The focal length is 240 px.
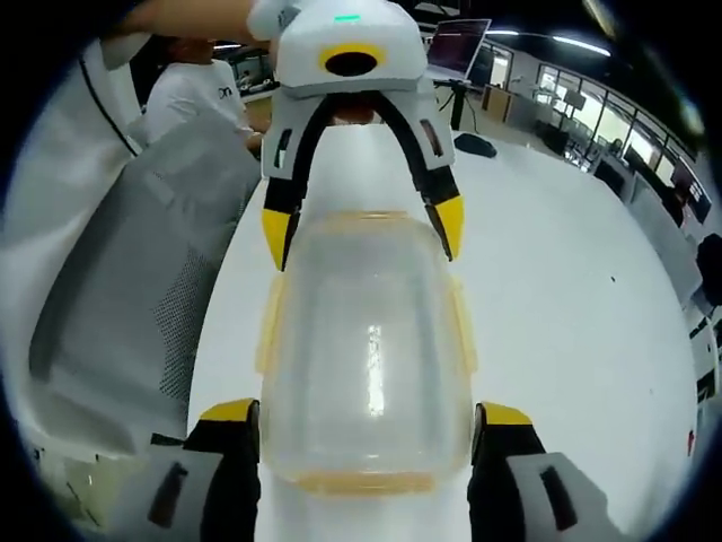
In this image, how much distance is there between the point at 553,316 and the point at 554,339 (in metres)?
0.029

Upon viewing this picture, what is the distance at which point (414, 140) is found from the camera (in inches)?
5.08

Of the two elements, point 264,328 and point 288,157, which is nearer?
point 288,157

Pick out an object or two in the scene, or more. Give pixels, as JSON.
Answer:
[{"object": "laptop", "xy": [457, 46]}]

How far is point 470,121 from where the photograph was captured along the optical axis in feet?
8.365

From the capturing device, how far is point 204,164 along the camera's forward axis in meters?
0.265

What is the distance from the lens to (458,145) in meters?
0.421

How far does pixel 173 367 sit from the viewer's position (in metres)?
0.181

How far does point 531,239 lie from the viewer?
0.891 ft

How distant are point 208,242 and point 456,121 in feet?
2.934

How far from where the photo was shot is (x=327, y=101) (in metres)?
0.119

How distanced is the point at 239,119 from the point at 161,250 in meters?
0.632

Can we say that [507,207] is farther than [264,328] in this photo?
Yes

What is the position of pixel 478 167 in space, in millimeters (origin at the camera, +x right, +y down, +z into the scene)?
(228, -234, 382)

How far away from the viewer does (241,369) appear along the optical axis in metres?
0.184

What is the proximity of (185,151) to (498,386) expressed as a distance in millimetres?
472

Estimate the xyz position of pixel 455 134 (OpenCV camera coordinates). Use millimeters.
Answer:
(237, -388, 481)

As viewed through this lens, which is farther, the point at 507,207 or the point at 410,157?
the point at 507,207
